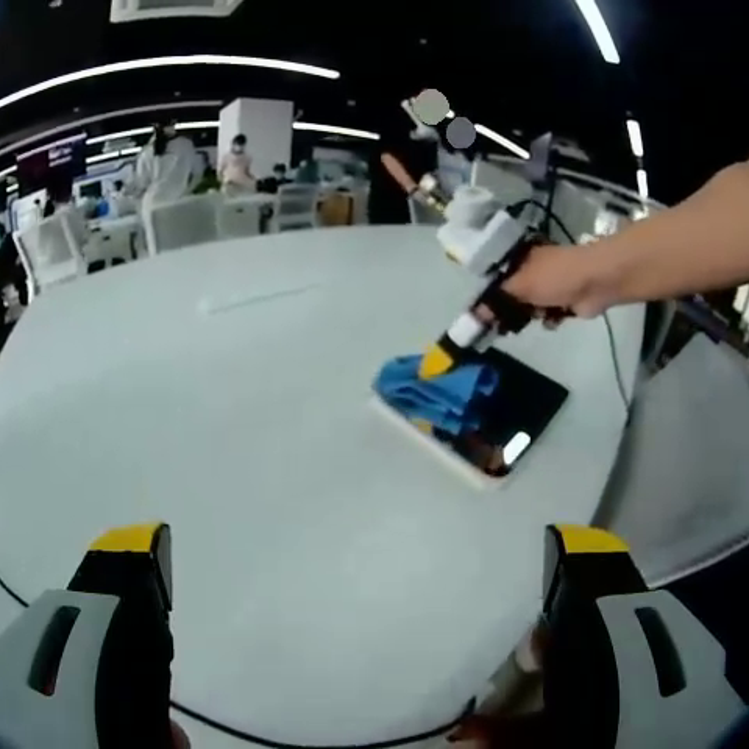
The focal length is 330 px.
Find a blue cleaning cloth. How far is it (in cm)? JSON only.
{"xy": [440, 398], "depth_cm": 32.4}
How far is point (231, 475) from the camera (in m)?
0.261
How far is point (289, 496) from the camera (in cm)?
24.8
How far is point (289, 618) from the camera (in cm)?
16.8
